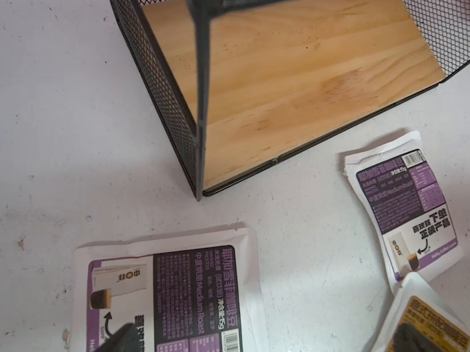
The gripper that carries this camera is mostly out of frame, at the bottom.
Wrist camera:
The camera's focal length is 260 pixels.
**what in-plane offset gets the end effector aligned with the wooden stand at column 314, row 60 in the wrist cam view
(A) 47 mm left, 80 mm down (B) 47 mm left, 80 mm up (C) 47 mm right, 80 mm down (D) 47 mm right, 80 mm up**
(D) 47 mm right, 80 mm up

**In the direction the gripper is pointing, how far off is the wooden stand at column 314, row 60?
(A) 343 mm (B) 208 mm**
(B) 208 mm

